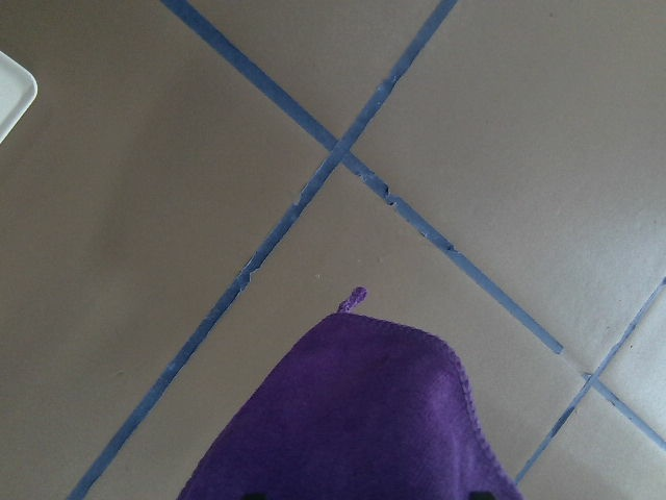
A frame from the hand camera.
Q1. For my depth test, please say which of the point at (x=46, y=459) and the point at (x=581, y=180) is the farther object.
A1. point at (x=581, y=180)

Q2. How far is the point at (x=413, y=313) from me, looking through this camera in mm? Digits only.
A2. 397

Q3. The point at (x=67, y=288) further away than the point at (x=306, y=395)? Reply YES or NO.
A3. YES

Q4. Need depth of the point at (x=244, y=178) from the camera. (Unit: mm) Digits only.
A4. 309

